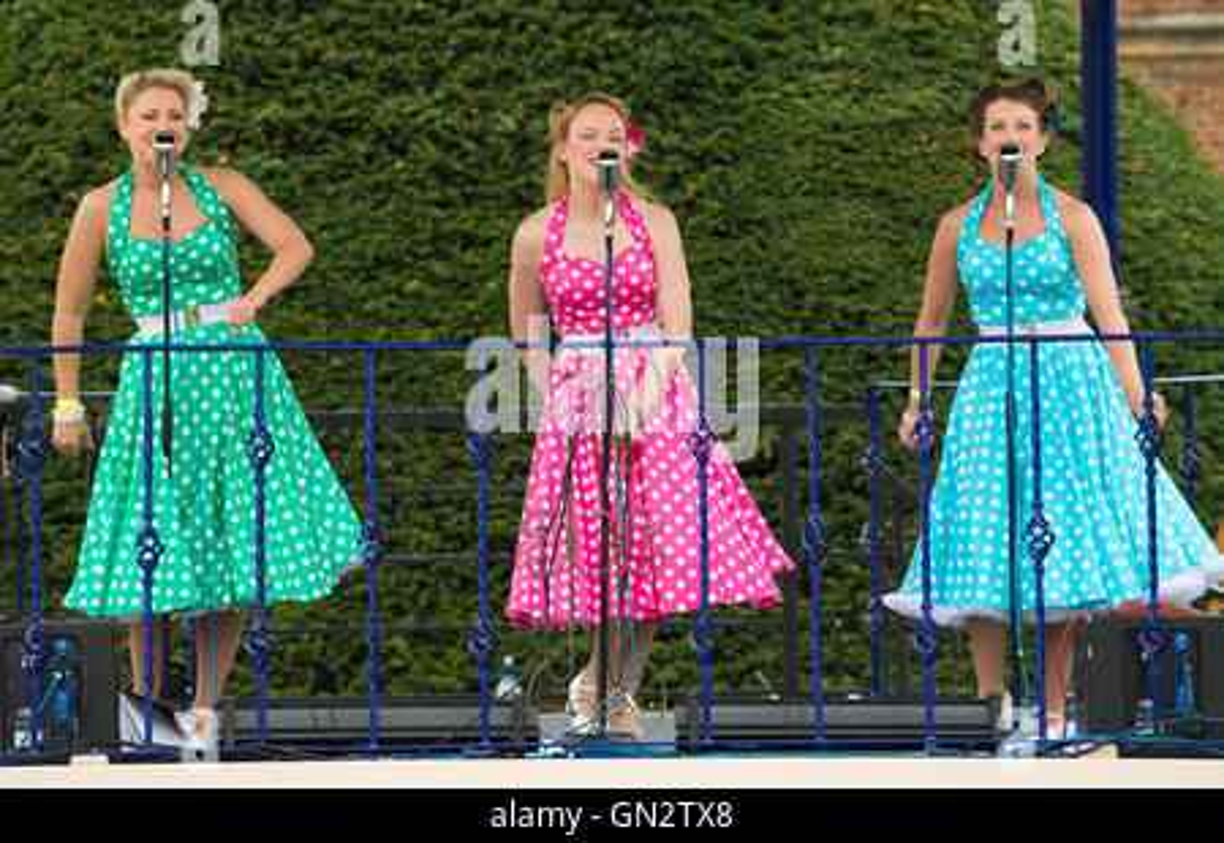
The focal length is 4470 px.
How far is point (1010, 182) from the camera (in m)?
11.148
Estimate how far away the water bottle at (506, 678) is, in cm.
1308.6
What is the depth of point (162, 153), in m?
11.453
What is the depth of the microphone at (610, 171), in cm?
1084.4
